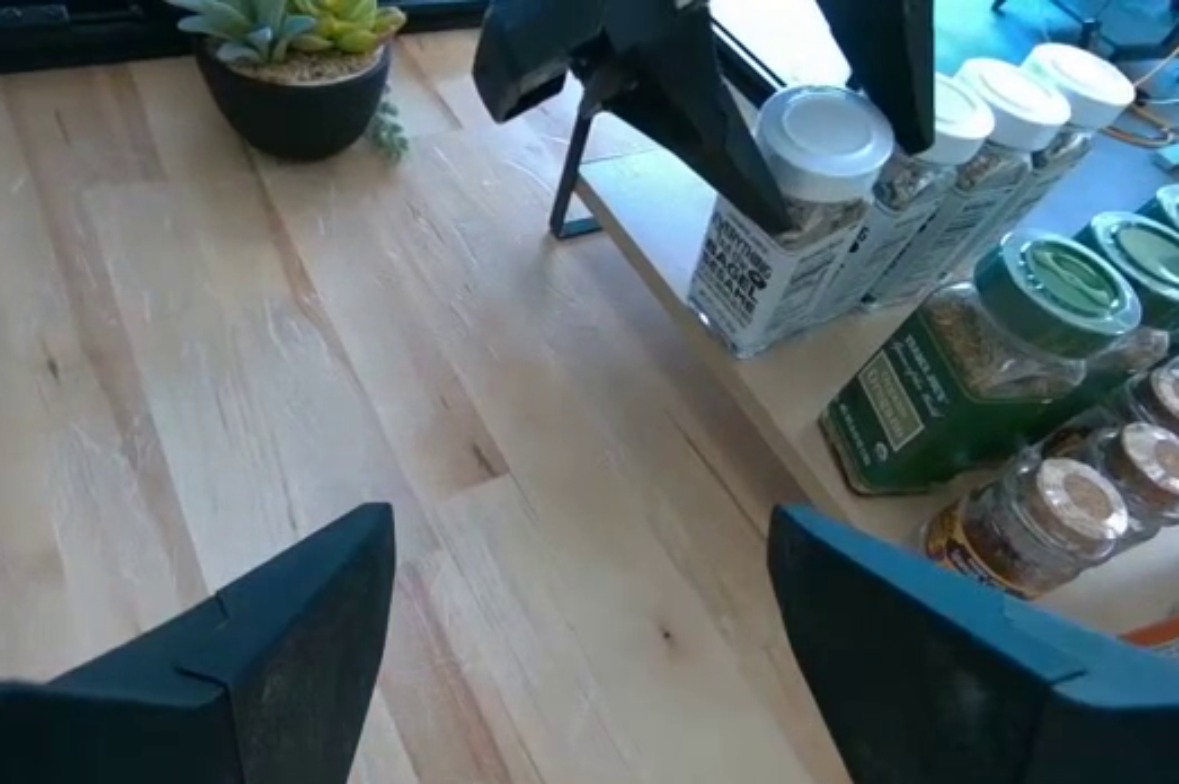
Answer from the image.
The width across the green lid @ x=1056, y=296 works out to 4.3 centimetres.
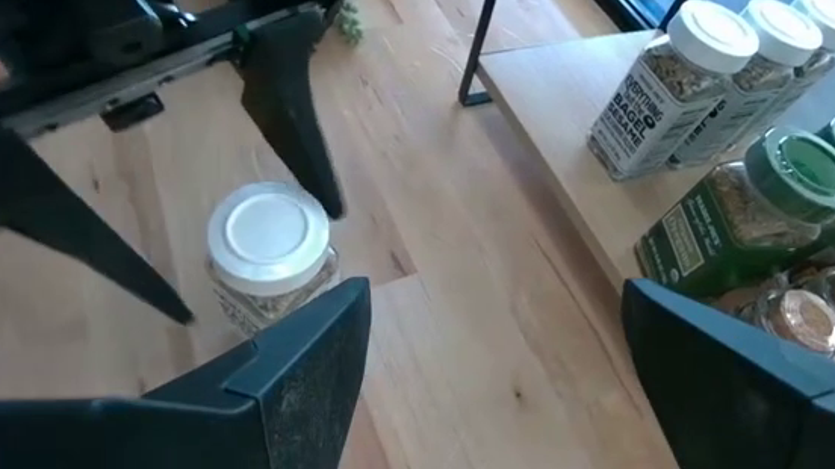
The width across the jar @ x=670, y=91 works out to 5.0 centimetres.
